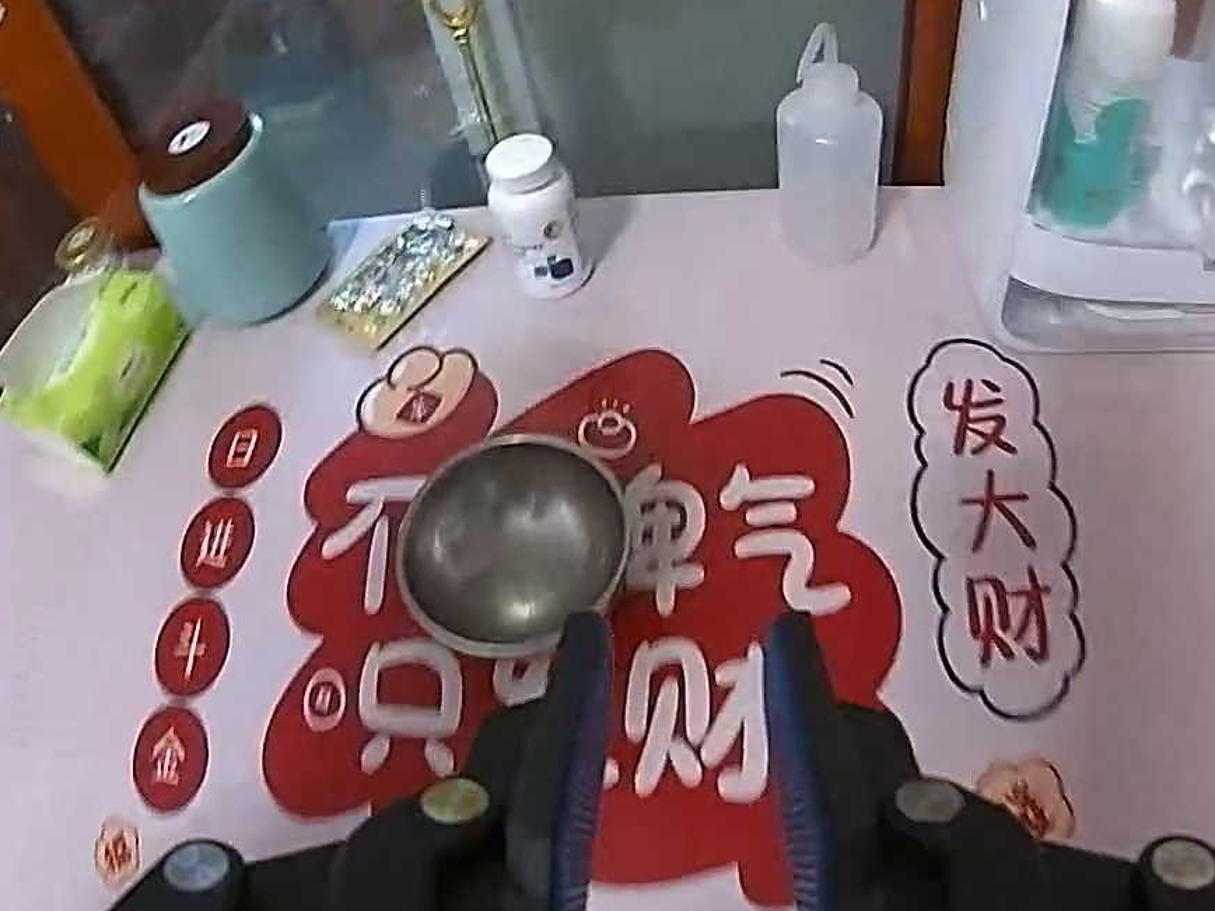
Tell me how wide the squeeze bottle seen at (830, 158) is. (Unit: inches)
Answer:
2.4 inches
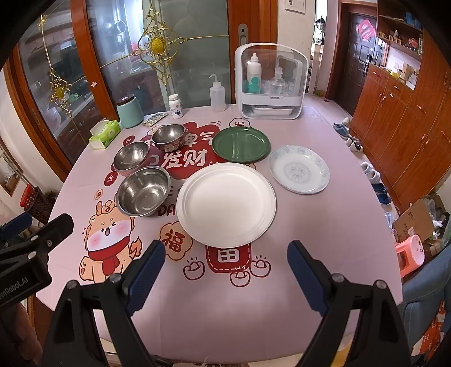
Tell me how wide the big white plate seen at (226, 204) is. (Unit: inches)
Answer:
9.2 inches
